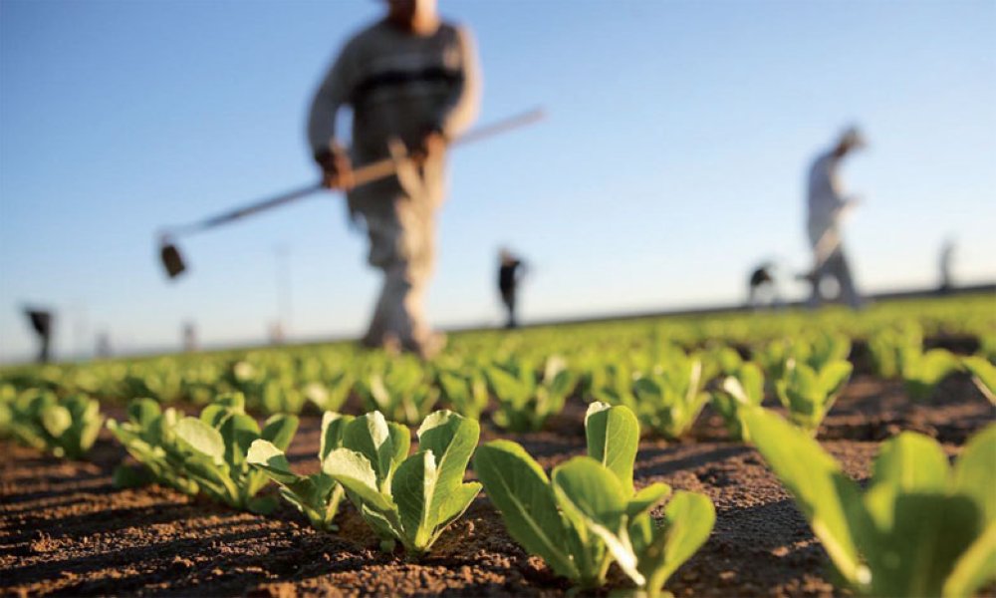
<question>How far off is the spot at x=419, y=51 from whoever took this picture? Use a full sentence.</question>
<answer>As far as I can tell, the spot at x=419, y=51 is 4.13 meters from the camera.</answer>
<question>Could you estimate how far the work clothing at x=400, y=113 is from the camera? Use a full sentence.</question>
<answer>The depth of the work clothing at x=400, y=113 is 4.24 meters.</answer>
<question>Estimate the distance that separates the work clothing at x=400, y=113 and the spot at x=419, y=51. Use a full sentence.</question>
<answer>The actual distance between the work clothing at x=400, y=113 and the spot at x=419, y=51 is close to 0.33 meters.</answer>
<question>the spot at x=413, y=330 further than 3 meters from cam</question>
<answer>yep</answer>
